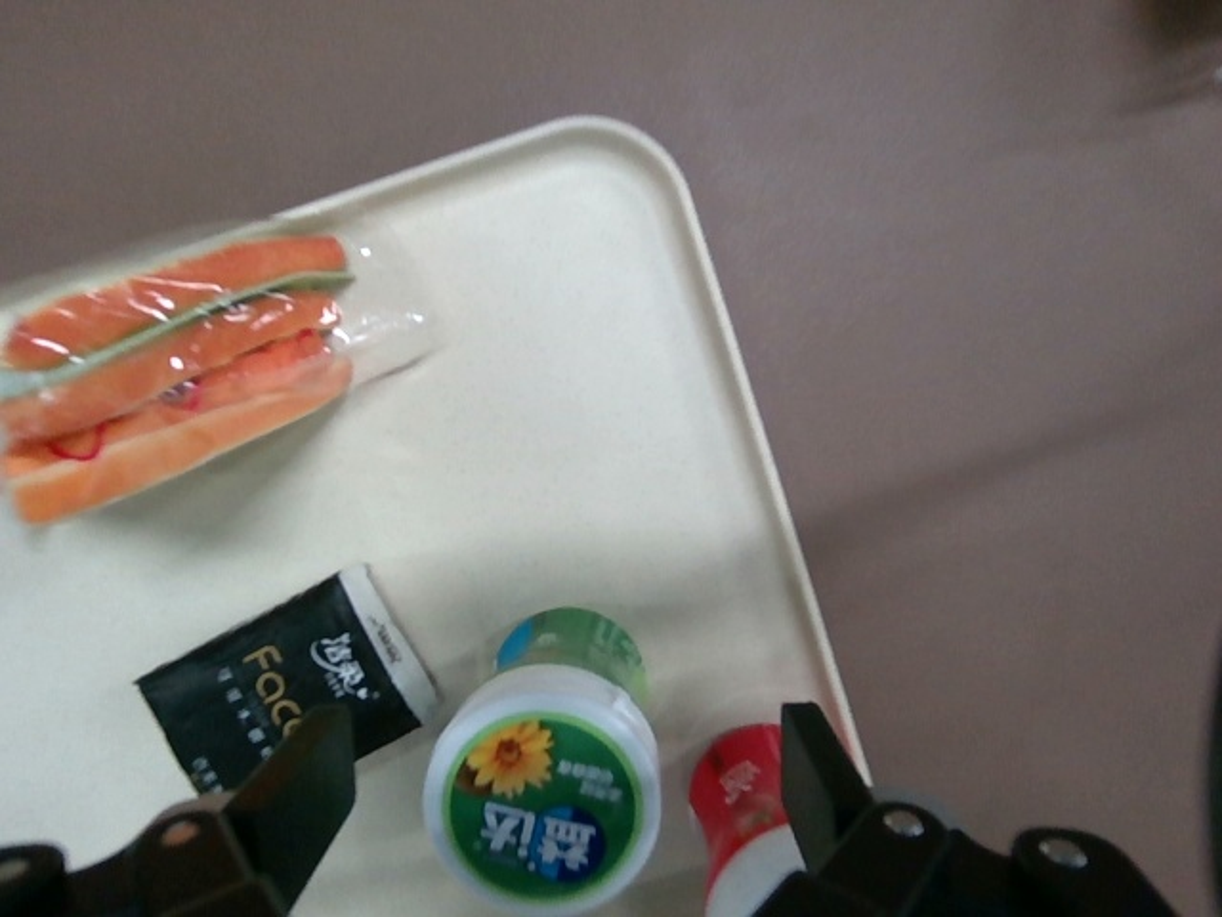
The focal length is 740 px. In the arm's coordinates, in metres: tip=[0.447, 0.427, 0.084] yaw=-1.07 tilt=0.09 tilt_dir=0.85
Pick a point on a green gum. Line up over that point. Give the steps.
Green gum: at (545, 784)
Going straight down, the gripper lands at: (578, 691)
Error right in the picture ≈ -0.008 m
Error up in the picture ≈ -0.019 m
Picture right, in the arm's axes = (cos(yaw), sin(yaw)) = (cos(-1.07), sin(-1.07)) = (0.480, -0.877)
Picture up, in the arm's axes = (-sin(yaw), cos(yaw)) = (0.877, 0.480)
Move = error right × picture right + error up × picture up = -0.008 × (0.480, -0.877) + (-0.019) × (0.877, 0.480) = (-0.021, -0.002) m
New position = tip + move = (0.447, 0.427) + (-0.021, -0.002) = (0.426, 0.425) m
Length of the move = √((-0.021)² + (-0.002)²) = 0.021 m
Already lined up (within 0.02 m)? 0.021 ≥ 0.02, so no
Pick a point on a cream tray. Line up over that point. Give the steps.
Cream tray: at (575, 440)
Going straight down, the gripper lands at: (578, 691)
Error right in the picture ≈ -0.007 m
Error up in the picture ≈ 0.056 m
Picture right, in the arm's axes = (cos(yaw), sin(yaw)) = (cos(-1.07), sin(-1.07)) = (0.480, -0.877)
Picture up, in the arm's axes = (-sin(yaw), cos(yaw)) = (0.877, 0.480)
Move = error right × picture right + error up × picture up = -0.007 × (0.480, -0.877) + 0.056 × (0.877, 0.480) = (0.046, 0.033) m
New position = tip + move = (0.447, 0.427) + (0.046, 0.033) = (0.493, 0.460) m
Length of the move = √(0.046² + 0.033²) = 0.057 m
Already lined up (within 0.02 m)? 0.057 ≥ 0.02, so no
